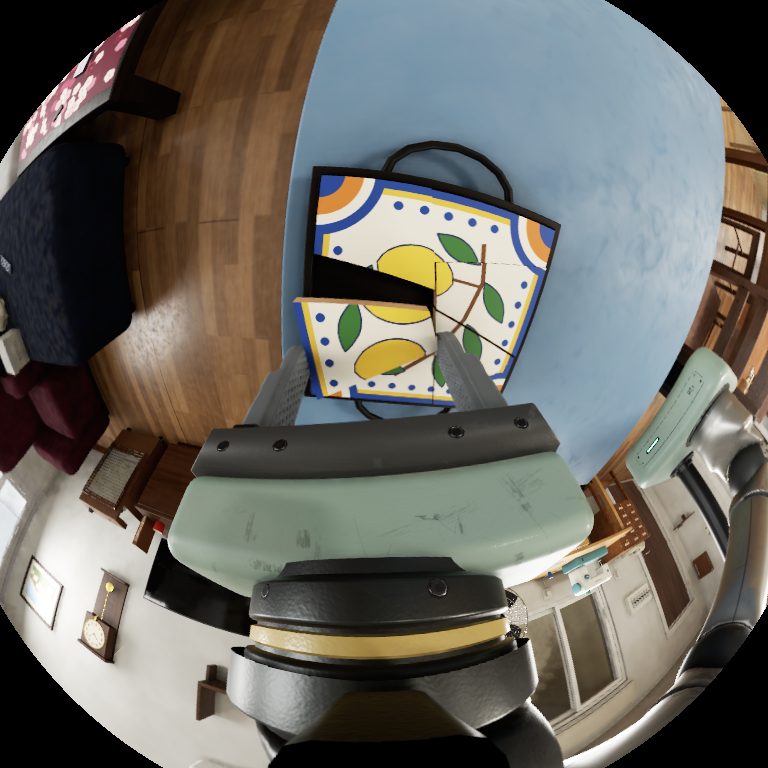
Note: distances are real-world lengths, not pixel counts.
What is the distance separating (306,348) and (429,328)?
0.07 meters

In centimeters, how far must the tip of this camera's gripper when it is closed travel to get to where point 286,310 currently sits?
7.4

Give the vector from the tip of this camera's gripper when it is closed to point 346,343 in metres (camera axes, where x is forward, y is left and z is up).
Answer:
(-0.009, 0.014, 0.004)

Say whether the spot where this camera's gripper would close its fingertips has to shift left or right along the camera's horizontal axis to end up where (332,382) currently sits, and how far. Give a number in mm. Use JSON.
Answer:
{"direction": "left", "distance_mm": 25}

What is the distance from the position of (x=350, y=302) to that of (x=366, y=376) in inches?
1.89

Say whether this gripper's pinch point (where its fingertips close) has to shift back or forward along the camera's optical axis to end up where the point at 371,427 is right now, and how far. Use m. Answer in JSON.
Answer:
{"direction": "back", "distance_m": 0.086}

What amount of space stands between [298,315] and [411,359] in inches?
2.82

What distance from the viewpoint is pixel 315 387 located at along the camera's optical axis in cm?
17.0

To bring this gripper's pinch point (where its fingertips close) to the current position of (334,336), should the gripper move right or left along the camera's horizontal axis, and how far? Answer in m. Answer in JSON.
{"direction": "left", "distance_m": 0.021}

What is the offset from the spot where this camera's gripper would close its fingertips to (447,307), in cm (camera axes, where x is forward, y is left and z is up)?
(0.0, -4.8, 2.9)

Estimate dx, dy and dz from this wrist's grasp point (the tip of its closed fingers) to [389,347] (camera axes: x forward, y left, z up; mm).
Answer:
(-6, -11, 2)

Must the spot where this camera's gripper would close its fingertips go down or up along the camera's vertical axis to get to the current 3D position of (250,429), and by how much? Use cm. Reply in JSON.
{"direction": "down", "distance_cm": 3.4}

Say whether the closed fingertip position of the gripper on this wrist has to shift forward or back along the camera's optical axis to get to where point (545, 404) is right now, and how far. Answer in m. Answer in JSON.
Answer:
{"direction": "forward", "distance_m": 0.086}

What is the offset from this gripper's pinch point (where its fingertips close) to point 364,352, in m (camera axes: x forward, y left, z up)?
(-0.005, 0.004, -0.001)

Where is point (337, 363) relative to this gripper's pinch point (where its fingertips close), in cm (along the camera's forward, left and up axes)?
(-0.2, 2.1, -0.7)

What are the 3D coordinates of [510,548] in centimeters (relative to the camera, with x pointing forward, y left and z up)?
(4.3, -2.6, -3.3)

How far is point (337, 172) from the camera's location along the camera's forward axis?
4.50 inches

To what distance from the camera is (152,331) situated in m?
0.97

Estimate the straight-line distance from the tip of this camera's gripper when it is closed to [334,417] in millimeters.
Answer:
102

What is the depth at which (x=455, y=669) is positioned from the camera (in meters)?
0.02
